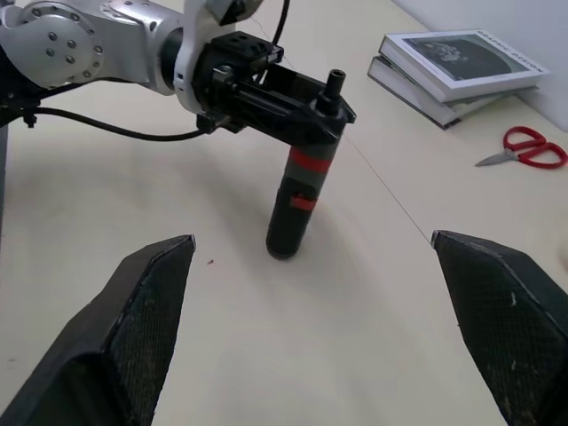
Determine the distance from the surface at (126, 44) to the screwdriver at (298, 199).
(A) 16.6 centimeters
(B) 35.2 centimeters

A

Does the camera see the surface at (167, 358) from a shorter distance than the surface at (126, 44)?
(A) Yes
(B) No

A

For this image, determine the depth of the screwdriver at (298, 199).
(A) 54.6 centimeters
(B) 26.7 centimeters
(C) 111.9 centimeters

B

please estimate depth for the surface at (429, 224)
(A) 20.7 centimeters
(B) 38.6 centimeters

B

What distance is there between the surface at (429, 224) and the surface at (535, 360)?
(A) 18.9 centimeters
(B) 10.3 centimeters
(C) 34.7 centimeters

C

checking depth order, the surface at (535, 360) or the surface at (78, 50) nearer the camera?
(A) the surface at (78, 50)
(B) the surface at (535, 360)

B

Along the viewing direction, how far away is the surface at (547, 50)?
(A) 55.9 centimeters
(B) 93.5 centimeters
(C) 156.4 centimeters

A

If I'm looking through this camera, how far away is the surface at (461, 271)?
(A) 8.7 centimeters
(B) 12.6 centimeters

A

